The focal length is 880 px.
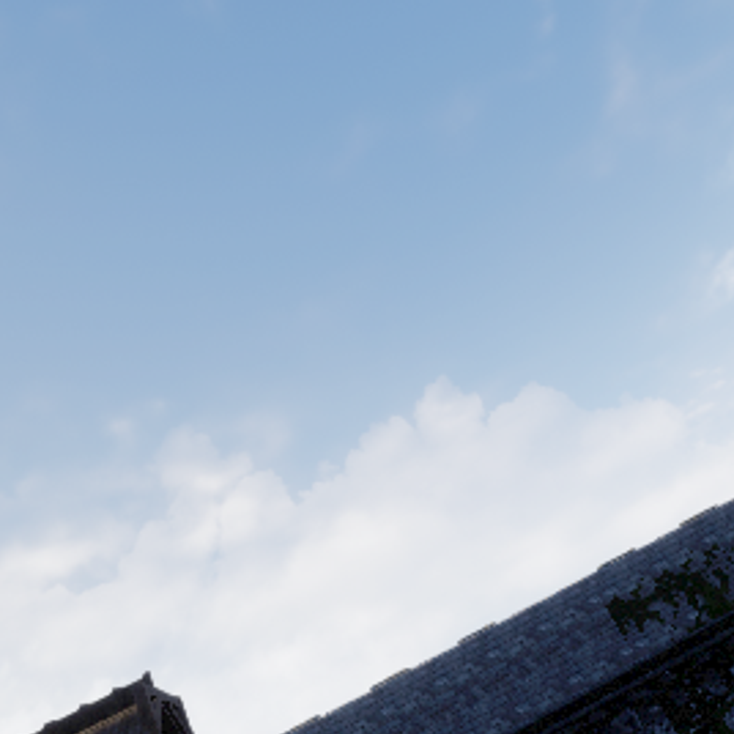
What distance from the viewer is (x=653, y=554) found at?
73.2ft

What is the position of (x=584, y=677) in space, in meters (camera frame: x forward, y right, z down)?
(21.11, 5.51, 7.83)

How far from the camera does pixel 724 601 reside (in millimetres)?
21424

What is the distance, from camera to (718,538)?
2223 centimetres

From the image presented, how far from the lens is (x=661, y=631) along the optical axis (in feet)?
70.0

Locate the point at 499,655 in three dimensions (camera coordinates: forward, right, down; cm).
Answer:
(2174, 346, 744)

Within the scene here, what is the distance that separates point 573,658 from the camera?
21385 millimetres

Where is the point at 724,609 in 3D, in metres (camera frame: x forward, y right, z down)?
(21.32, 9.15, 6.22)

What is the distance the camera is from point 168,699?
25397 mm

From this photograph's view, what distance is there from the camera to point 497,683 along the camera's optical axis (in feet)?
70.2

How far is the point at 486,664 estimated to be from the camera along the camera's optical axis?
854 inches

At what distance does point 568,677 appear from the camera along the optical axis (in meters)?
21.2
